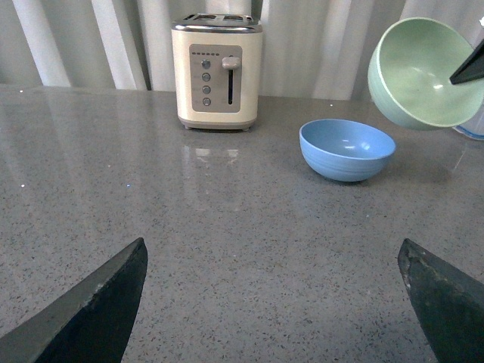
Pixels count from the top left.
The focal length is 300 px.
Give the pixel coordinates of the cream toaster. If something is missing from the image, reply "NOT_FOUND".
(217, 72)
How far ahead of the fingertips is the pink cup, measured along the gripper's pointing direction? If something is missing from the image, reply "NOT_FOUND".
NOT_FOUND
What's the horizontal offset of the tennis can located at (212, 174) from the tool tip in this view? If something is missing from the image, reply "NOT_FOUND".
NOT_FOUND
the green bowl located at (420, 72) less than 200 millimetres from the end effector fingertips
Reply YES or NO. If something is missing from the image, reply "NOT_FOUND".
NO
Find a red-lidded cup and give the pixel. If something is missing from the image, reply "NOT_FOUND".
NOT_FOUND
